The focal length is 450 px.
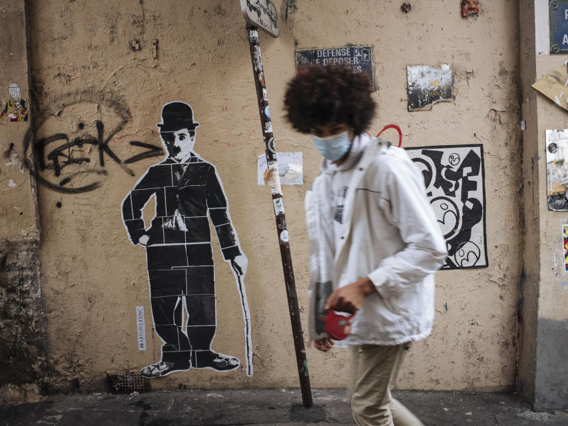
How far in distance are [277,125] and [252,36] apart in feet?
2.37

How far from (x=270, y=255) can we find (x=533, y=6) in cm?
256

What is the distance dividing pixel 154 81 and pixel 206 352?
2133 millimetres

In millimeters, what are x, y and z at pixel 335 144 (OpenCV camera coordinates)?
(199, -268, 1737)

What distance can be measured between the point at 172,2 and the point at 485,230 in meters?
2.93

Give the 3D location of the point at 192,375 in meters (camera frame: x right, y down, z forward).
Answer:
(-0.72, 1.27, 3.51)

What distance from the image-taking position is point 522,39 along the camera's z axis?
3.26 m

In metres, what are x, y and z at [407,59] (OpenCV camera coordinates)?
(0.92, -1.14, 3.33)

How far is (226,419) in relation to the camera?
3.10m

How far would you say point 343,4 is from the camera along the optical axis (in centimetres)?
332

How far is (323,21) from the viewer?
3322 millimetres

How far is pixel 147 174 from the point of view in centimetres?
346

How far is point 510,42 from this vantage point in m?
3.31

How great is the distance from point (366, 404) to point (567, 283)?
7.10 feet

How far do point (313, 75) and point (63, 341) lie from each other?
9.81ft

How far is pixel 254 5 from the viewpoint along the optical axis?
273 cm

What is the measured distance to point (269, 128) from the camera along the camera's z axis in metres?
2.88

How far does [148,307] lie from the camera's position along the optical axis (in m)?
3.49
